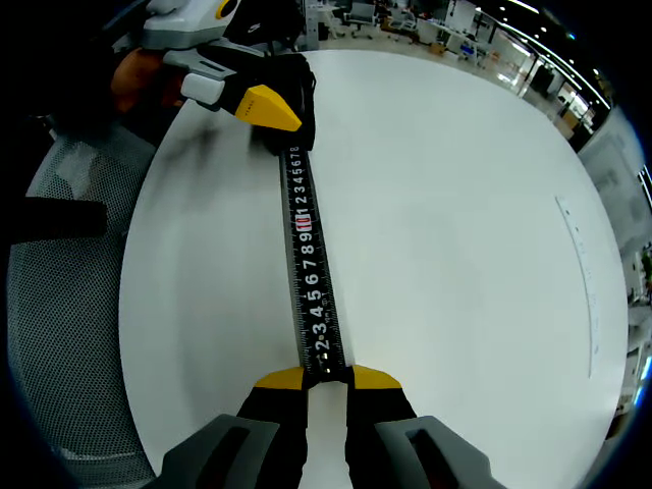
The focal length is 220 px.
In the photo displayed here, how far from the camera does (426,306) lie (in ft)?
0.453

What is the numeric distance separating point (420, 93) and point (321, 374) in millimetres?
359

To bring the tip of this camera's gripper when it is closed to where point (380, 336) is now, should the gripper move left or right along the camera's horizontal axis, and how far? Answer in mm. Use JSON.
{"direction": "right", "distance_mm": 30}

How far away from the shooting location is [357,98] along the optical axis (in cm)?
21.2

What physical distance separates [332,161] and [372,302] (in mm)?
123

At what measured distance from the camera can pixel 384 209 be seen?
0.528ft

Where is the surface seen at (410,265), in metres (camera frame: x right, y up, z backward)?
(0.058, -0.004, -0.147)

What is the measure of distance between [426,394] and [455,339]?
4.5 cm

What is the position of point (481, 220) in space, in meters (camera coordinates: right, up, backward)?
(0.140, 0.036, -0.160)

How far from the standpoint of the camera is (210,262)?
14.8 centimetres

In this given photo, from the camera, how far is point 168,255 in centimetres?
15.0

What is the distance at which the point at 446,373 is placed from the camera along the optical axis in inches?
4.83

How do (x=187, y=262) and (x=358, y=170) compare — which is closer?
(x=187, y=262)

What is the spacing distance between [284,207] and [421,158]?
13.9 centimetres

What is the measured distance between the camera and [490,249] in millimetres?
151

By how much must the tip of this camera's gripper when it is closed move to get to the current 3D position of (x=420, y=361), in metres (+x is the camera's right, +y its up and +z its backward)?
(0.059, -0.007, -0.001)

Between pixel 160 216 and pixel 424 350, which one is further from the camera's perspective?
pixel 160 216

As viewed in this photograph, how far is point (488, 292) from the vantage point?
5.50 inches

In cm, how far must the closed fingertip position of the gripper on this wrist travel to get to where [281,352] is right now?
3.5

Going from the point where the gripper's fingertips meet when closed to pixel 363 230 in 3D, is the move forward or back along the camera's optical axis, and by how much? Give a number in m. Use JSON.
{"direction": "forward", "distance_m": 0.030}

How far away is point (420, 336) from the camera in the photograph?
13.2 cm

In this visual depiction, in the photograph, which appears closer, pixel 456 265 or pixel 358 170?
pixel 456 265

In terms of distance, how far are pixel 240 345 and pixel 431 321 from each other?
132 millimetres

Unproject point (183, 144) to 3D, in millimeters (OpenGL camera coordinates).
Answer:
(-181, 146, -197)

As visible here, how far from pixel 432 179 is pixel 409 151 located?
0.039 m
